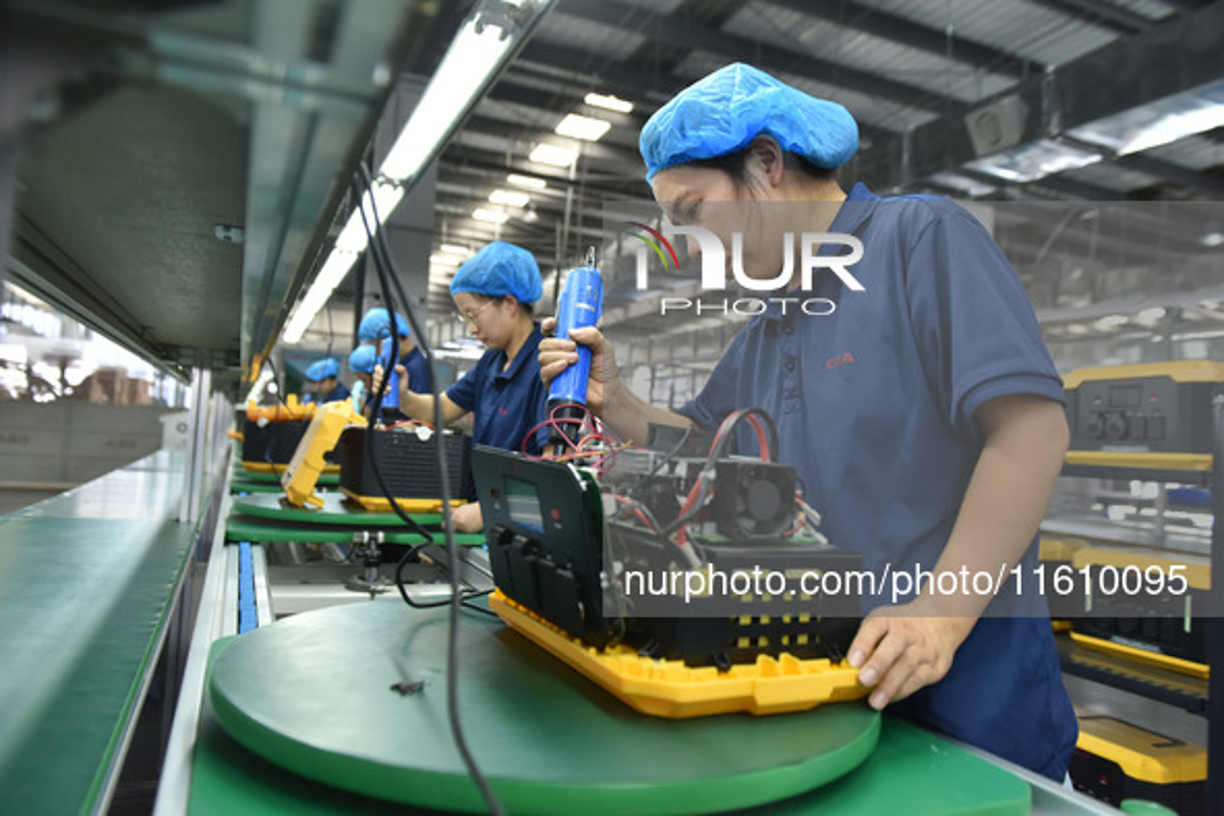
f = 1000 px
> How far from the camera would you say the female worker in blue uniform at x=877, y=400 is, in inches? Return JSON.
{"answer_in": 46.0}
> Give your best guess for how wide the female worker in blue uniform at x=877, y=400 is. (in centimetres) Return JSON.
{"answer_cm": 48.3}
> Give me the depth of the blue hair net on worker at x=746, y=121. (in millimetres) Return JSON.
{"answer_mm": 1248}
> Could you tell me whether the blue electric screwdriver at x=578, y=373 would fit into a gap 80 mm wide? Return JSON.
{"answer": true}
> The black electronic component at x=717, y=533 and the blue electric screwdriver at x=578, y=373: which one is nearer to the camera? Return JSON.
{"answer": "black electronic component"}
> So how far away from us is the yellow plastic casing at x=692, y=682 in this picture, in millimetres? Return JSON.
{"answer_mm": 791}
